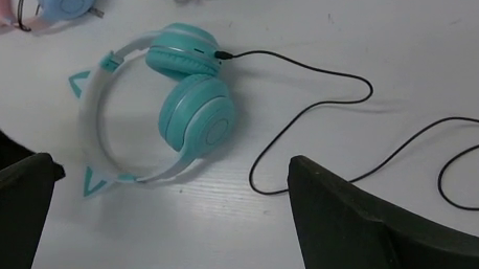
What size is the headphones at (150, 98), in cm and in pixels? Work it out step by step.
True size ≈ 17.9 cm
Edge pixels: (134, 38), (171, 176)
Size in pixels = sqrt((171 - 134)^2 + (176 - 38)^2) = 143 px
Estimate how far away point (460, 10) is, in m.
0.415
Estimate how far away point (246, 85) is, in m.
0.476
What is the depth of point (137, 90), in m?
0.528
